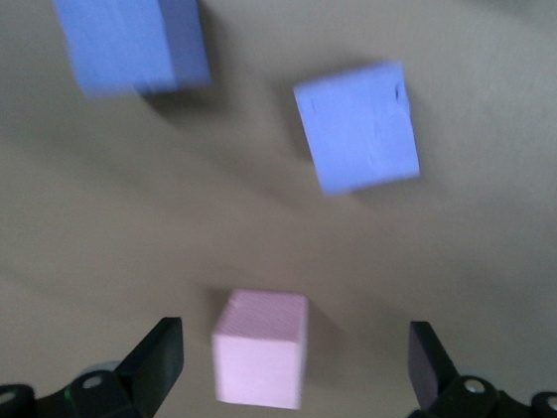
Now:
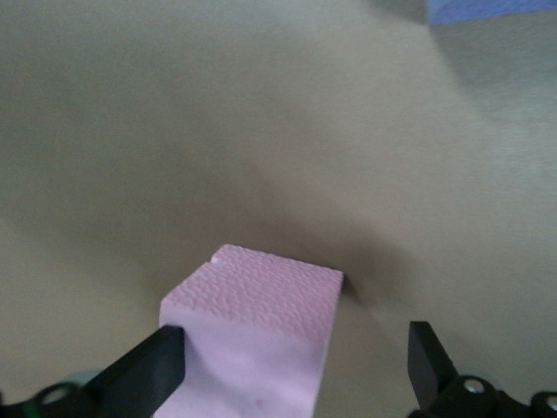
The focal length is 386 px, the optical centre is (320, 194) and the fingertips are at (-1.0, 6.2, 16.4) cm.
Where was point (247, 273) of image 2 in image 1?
[252, 309]
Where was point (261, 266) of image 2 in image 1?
[260, 302]
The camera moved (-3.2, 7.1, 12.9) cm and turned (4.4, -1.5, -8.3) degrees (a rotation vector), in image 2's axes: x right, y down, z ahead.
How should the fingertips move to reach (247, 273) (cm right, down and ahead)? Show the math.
In image 1: (252, 309)
Lens distortion: small
Without the rotation = (252, 309) rotated by (-4.4, 1.5, 8.3) degrees = (242, 331)
Parallax in y = 331 − 273 = 58 px
Pixels from centre = 331 − 194 = 137 px
Depth = (focal length × move down − pixels from centre × move ahead) ÷ parallax = (386 × 7.1 − 137 × 12.9) ÷ 58 = (2740.6 − 1767.3) ÷ 58 = 973.3 ÷ 58 = 16.8 cm
Right of the camera = (x − centre x) × depth ÷ focal length = (247 − 320) × 16.8 ÷ 386 = -3.2 cm
Down from the camera = (y − centre y) × depth ÷ focal length = (273 − 194) × 16.8 ÷ 386 = 3.4 cm
From the fingertips = (right, down, depth) − fingertips = (-3.2, 3.4, 16.8) − (-1.0, 6.2, 16.4) = (-2.2, -2.8, 0.4) cm
Is that point where the fingertips would close? no
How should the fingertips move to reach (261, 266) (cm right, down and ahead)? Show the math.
In image 1: (260, 302)
Lens distortion: small
Without the rotation = (260, 302) rotated by (-4.4, 1.5, 8.3) degrees = (252, 325)
Parallax in y = 325 − 266 = 59 px
Pixels from centre = 325 − 194 = 131 px
Depth = (focal length × move down − pixels from centre × move ahead) ÷ parallax = (386 × 7.1 − 131 × 12.9) ÷ 59 = (2740.6 − 1689.9) ÷ 59 = 1050.7 ÷ 59 = 17.8 cm
Right of the camera = (x − centre x) × depth ÷ focal length = (261 − 320) × 17.8 ÷ 386 = -2.7 cm
Down from the camera = (y − centre y) × depth ÷ focal length = (266 − 194) × 17.8 ÷ 386 = 3.3 cm
From the fingertips = (right, down, depth) − fingertips = (-2.7, 3.3, 17.8) − (-1.0, 6.2, 16.4) = (-1.7, -2.9, 1.4) cm
Is that point where the fingertips would close? no
